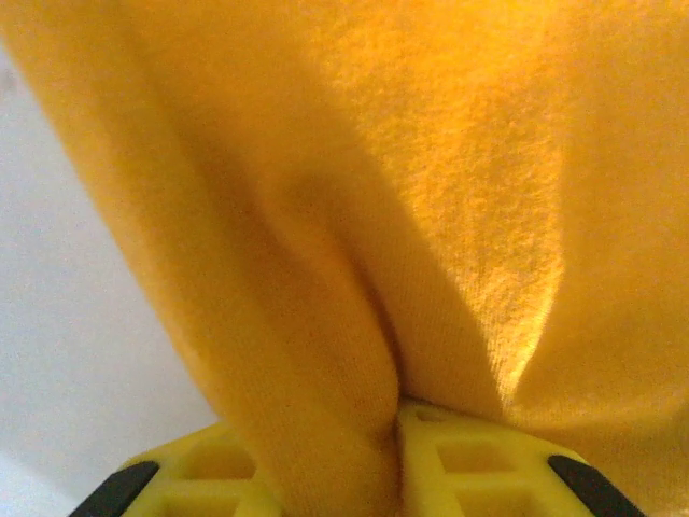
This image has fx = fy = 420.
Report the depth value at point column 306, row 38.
It's 7.1 cm away.
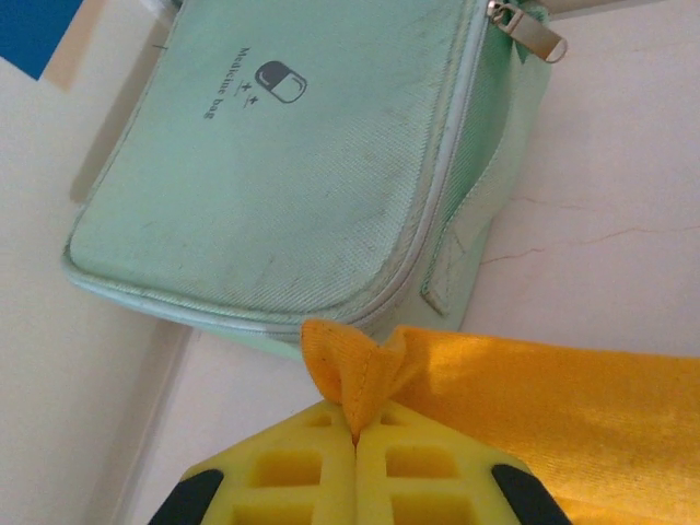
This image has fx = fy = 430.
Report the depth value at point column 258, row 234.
It's 18.0 cm away.
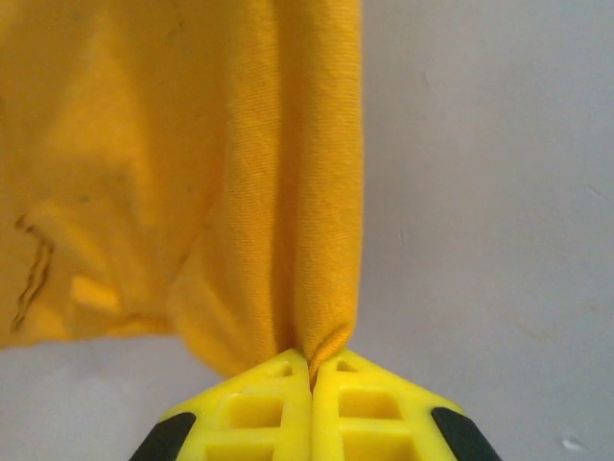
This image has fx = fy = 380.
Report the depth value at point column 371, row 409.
It's 7.2 cm away.
